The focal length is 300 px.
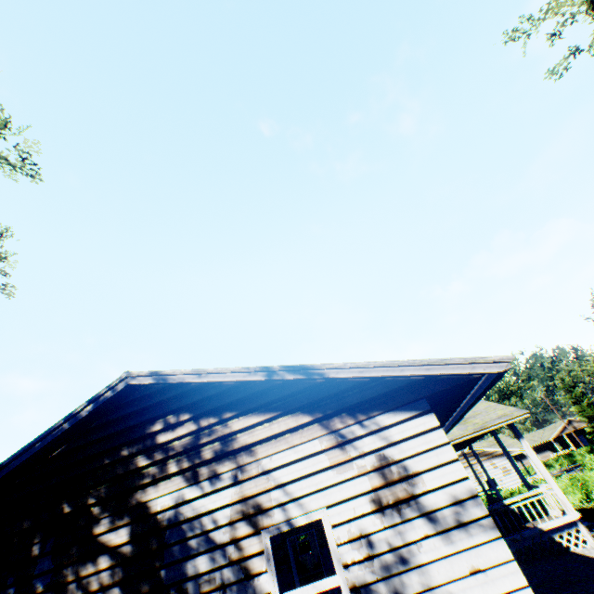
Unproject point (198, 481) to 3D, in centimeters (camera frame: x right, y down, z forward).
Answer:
(-168, 314, 506)

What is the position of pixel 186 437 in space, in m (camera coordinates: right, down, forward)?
(-2.06, 2.62, 5.53)

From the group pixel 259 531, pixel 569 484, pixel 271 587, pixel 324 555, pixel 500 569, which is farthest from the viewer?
pixel 569 484

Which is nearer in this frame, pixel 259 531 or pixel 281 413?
pixel 259 531

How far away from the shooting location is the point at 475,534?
3877 millimetres

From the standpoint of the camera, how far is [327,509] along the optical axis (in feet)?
14.5

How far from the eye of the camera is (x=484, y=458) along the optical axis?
25125mm

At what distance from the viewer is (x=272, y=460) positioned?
16.2 feet

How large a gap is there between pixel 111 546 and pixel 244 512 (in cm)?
231

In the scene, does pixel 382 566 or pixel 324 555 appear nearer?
pixel 382 566

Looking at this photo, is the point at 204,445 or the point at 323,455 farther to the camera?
the point at 204,445

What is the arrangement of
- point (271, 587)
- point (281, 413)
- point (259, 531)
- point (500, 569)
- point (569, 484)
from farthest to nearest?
point (569, 484), point (281, 413), point (259, 531), point (271, 587), point (500, 569)

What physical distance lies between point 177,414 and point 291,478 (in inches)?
101

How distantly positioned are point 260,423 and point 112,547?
299 centimetres

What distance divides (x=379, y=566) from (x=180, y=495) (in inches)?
128

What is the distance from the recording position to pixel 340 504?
4402 mm

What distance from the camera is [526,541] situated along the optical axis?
10.8 m

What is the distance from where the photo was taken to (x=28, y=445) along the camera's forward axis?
5551 millimetres

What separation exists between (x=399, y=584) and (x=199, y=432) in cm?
376

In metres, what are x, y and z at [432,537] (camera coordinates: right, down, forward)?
(1.80, 3.21, 3.96)

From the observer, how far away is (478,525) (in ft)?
12.8

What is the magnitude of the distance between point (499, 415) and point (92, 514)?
14.9m

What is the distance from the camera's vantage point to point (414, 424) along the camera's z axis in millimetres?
4730
